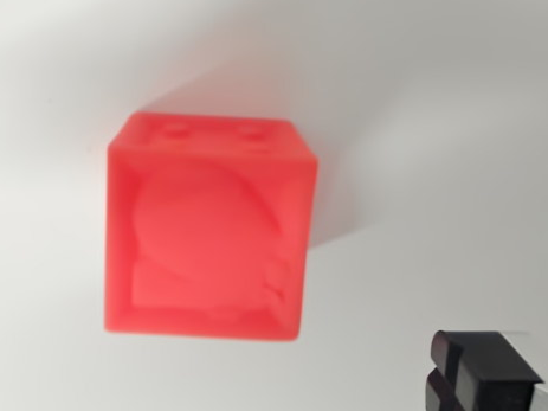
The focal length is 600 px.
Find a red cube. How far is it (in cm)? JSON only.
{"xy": [212, 192], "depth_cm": 15.4}
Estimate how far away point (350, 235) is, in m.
0.209
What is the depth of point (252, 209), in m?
0.156
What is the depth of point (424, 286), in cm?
21.5
